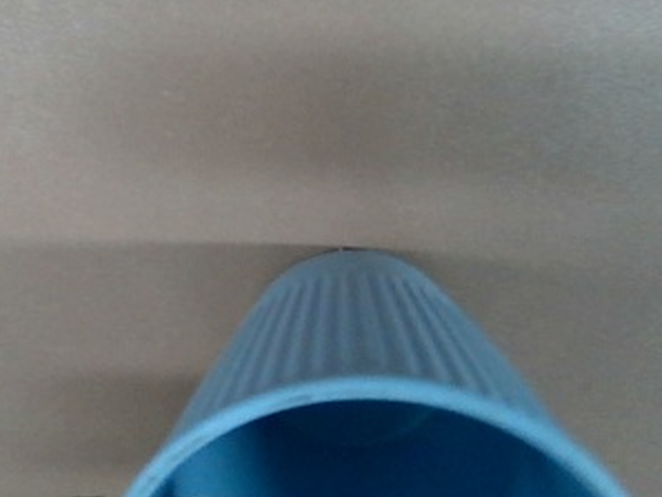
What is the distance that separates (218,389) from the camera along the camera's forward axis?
5.24 inches

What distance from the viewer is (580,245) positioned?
0.779ft

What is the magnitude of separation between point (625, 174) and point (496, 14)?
2.11 inches

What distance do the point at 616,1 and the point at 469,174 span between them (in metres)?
0.05

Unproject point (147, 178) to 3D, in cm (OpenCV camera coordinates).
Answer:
(-4.7, -1.8, 21.5)

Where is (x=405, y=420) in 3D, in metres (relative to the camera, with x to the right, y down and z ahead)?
(0.018, 0.044, 0.227)

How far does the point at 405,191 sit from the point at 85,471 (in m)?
0.12

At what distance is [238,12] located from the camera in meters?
0.21

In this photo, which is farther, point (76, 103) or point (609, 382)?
point (609, 382)

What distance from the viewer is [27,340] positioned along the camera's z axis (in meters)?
0.22

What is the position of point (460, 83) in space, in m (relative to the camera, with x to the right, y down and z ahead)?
(0.031, -0.041, 0.223)

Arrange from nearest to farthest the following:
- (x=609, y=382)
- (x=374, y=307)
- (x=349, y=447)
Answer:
(x=374, y=307)
(x=349, y=447)
(x=609, y=382)

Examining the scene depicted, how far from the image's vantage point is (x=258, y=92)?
0.704 ft

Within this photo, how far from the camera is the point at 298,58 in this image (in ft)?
0.70

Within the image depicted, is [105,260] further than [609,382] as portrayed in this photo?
No

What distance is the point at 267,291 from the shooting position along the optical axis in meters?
0.21

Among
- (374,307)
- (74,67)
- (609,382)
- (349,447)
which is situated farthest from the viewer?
(609,382)

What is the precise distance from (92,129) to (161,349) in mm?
61

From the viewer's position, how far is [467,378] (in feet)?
0.41

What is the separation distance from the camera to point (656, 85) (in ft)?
0.76

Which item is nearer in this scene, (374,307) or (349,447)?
(374,307)

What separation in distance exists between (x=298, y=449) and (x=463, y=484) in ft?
0.14

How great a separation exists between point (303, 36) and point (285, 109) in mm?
18
